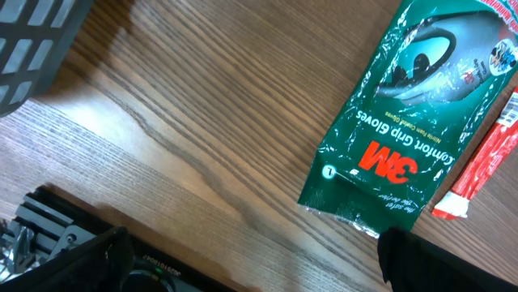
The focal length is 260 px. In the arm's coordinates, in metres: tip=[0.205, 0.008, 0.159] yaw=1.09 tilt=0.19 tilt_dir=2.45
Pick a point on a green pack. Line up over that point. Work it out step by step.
Green pack: at (441, 69)
Going straight down, the gripper lands at: (251, 133)
Error right in the image: about 0.171 m
Error up in the image: about 0.063 m
Image right, in the arm's axes = (cos(yaw), sin(yaw)) = (cos(1.09), sin(1.09)) = (0.462, 0.887)
Image up, in the arm's axes = (-sin(yaw), cos(yaw)) = (-0.887, 0.462)
Move = error right * image right + error up * image up = 0.171 * (0.462, 0.887) + 0.063 * (-0.887, 0.462) = (0.023, 0.181) m
Target = tip + move = (0.205, 0.008) + (0.023, 0.181) = (0.228, 0.189) m
Distance to move = sqrt(0.023^2 + 0.181^2) = 0.182 m
Lined up already (within 0.02 m)? 0.182 >= 0.02, so no
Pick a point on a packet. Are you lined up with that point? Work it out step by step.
Packet: at (498, 143)
Going straight down, the gripper lands at: (251, 133)
Error right in the image: about 0.255 m
Error up in the image: about -0.008 m
Image right, in the arm's axes = (cos(yaw), sin(yaw)) = (cos(1.09), sin(1.09)) = (0.462, 0.887)
Image up, in the arm's axes = (-sin(yaw), cos(yaw)) = (-0.887, 0.462)
Move = error right * image right + error up * image up = 0.255 * (0.462, 0.887) + (-0.008) * (-0.887, 0.462) = (0.125, 0.222) m
Target = tip + move = (0.205, 0.008) + (0.125, 0.222) = (0.330, 0.230) m
Distance to move = sqrt(0.125^2 + 0.222^2) = 0.255 m
Lined up (within 0.02 m)? 0.255 >= 0.02, so no
